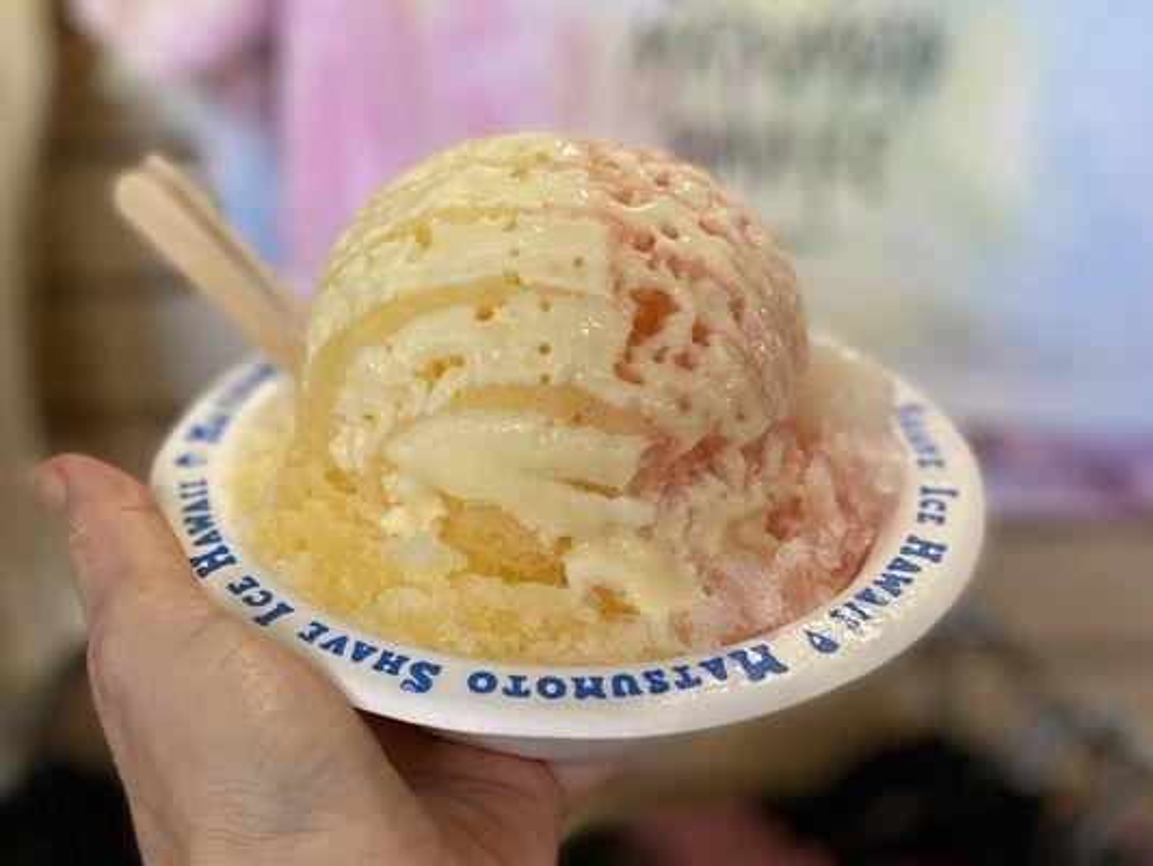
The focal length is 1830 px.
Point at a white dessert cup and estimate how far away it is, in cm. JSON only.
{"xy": [587, 691], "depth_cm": 33.1}
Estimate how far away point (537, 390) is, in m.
0.35
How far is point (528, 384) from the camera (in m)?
0.35
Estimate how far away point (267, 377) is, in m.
0.43
